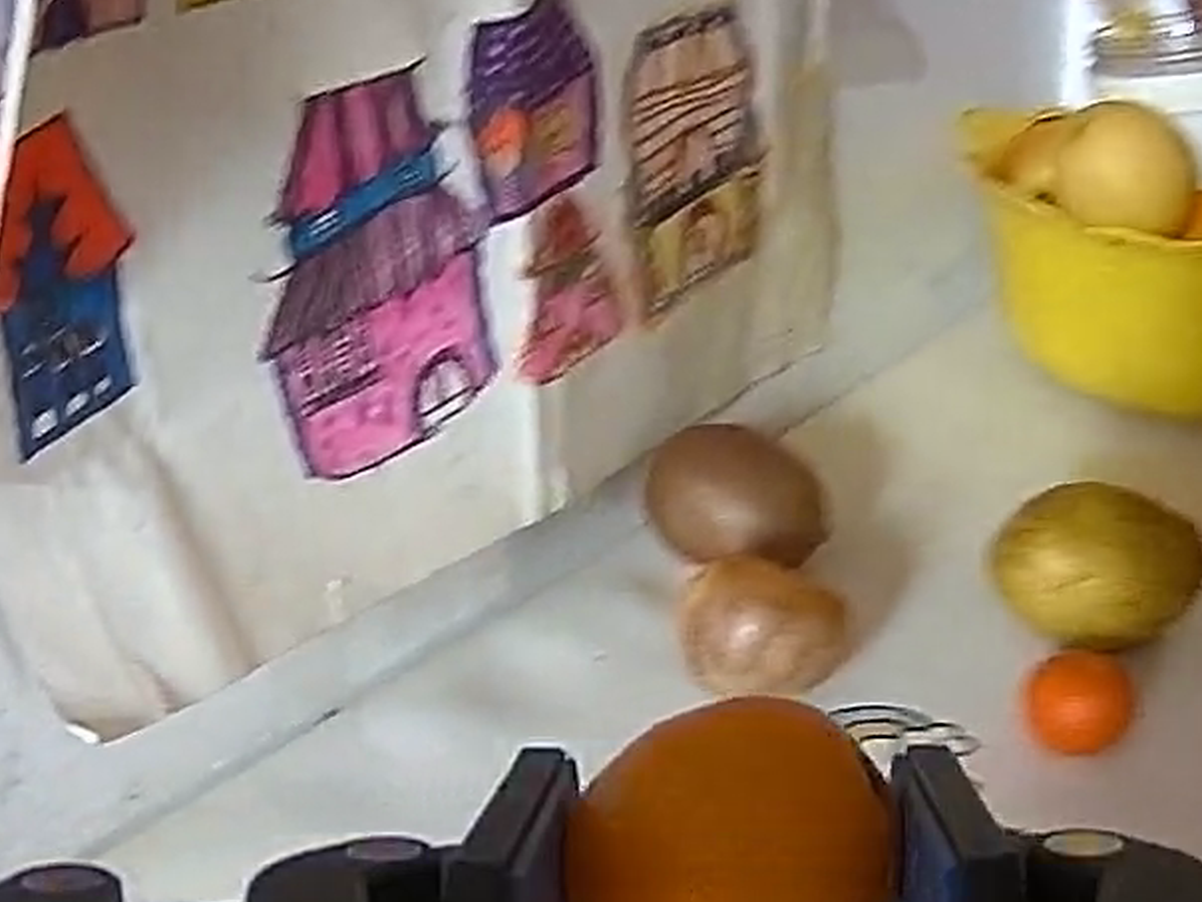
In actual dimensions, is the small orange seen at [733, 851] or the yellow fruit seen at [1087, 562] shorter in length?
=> The small orange
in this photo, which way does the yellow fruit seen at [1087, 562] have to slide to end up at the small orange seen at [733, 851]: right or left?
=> Left
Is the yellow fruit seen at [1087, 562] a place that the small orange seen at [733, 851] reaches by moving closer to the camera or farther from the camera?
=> Farther
